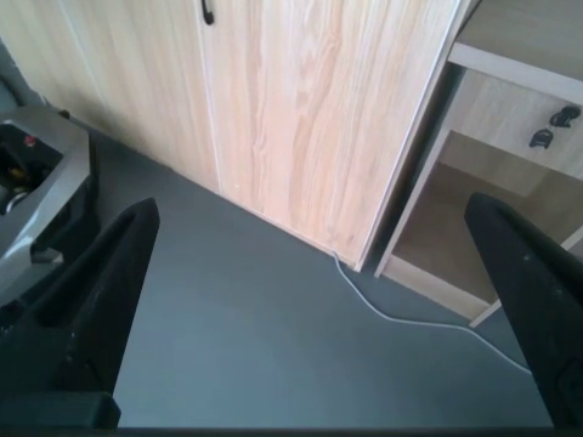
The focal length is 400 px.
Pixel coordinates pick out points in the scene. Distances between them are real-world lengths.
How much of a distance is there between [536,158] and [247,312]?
68.4cm

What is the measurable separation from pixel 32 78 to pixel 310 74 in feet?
3.00

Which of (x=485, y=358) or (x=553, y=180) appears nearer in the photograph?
(x=553, y=180)

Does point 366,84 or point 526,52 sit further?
point 366,84

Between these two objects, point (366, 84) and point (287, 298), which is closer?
point (366, 84)

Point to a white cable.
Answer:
[412, 322]

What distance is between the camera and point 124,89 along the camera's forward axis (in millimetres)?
932

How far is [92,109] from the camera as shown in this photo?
1.07m

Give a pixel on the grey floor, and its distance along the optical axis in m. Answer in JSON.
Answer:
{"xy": [249, 268], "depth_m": 1.060}

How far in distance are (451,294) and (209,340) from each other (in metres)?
0.59

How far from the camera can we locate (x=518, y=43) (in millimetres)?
525

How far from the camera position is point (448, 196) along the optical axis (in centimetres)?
112.3

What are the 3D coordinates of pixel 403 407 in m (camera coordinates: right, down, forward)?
(0.249, 0.424, 0.908)

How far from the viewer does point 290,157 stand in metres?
0.82

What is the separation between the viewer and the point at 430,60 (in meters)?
0.55

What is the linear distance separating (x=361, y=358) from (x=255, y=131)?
580 millimetres

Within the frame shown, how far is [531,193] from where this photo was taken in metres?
0.96

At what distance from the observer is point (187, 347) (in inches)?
36.13

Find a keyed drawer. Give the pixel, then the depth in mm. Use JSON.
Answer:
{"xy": [566, 128], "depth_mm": 542}

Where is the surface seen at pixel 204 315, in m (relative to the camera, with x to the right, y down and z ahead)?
(-0.215, 0.237, 0.969)

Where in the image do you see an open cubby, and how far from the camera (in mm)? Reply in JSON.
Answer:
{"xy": [456, 231], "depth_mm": 1052}
